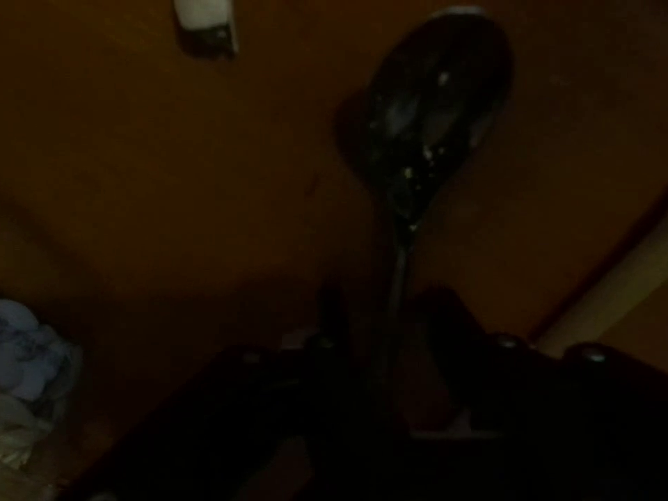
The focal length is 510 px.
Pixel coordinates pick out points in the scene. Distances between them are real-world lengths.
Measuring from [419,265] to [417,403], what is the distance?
0.229 ft

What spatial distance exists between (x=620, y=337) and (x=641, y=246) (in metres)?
0.042

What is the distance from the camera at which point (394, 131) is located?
0.420 ft

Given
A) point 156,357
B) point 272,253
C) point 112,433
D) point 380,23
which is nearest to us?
point 380,23

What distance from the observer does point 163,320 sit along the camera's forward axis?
180 millimetres

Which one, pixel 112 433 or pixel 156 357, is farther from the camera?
pixel 112 433

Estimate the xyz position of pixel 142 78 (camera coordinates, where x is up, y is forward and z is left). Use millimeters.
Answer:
(44, 128, 49)

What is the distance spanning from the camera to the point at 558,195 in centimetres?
15.0

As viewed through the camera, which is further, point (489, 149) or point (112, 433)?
point (112, 433)

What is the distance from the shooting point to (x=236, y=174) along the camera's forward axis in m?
0.145

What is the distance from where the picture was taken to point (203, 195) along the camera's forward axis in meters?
0.149

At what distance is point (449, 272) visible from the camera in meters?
0.166

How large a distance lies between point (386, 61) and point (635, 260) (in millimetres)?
96

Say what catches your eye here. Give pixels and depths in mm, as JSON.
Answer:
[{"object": "silver spoon", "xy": [439, 104], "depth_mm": 124}, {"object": "wooden spoon", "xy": [633, 277], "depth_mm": 158}]

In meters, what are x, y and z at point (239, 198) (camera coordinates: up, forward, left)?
(0.015, 0.150, 0.028)

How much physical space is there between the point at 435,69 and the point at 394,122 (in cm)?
1.5

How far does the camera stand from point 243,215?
0.153m

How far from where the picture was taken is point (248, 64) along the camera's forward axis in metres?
0.127
